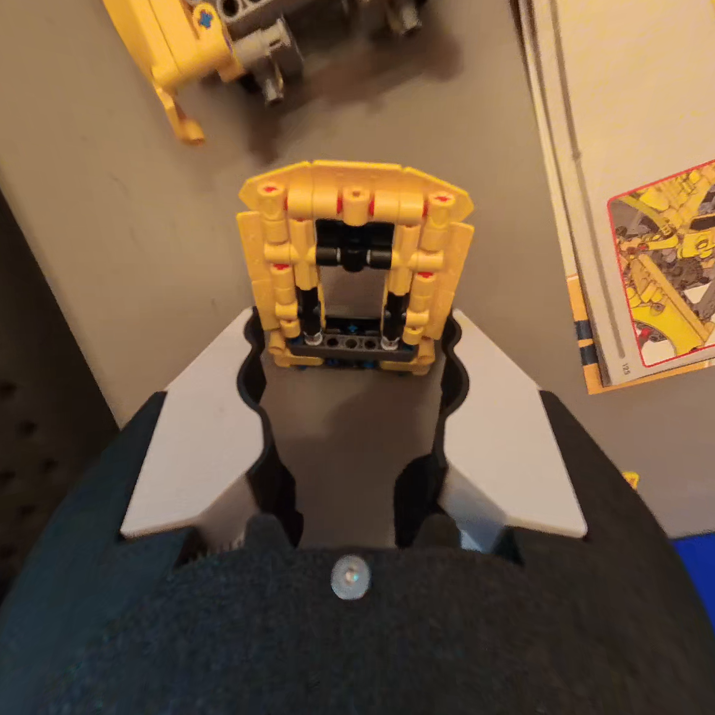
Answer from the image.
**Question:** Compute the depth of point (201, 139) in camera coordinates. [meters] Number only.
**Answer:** 0.117

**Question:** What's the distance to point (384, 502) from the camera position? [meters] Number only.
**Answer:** 0.190

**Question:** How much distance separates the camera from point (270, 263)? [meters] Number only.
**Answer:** 0.106

